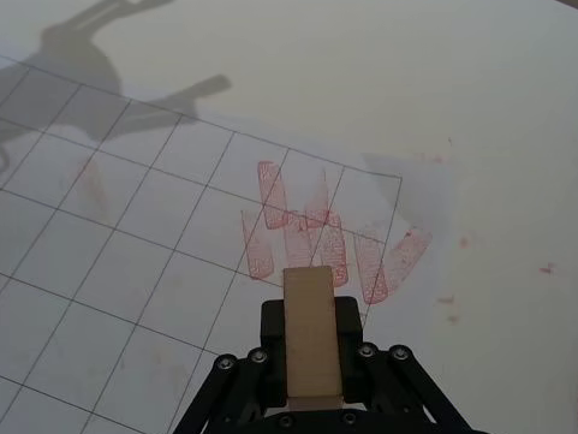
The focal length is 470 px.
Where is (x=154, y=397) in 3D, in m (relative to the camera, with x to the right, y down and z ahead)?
(-0.059, 0.079, 0.211)

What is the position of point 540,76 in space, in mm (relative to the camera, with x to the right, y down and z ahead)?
(164, -92, 300)

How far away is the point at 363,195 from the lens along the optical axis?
260mm

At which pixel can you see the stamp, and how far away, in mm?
(310, 317), 160 mm

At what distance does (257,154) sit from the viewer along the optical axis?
0.885 feet

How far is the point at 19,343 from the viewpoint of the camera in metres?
0.219

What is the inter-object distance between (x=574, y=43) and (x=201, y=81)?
254mm

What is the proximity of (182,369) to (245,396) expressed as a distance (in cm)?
9.0

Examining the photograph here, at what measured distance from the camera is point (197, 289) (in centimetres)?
23.3

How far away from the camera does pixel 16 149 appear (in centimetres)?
26.5

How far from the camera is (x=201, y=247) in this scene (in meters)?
0.244

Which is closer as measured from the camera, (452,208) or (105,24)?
(452,208)

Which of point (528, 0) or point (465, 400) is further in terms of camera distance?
point (528, 0)

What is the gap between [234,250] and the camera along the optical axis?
0.798 ft

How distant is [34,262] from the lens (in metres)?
0.236

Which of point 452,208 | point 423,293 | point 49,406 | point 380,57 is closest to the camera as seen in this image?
point 49,406

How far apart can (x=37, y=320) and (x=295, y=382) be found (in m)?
0.140

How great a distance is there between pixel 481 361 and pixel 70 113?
26.0 centimetres
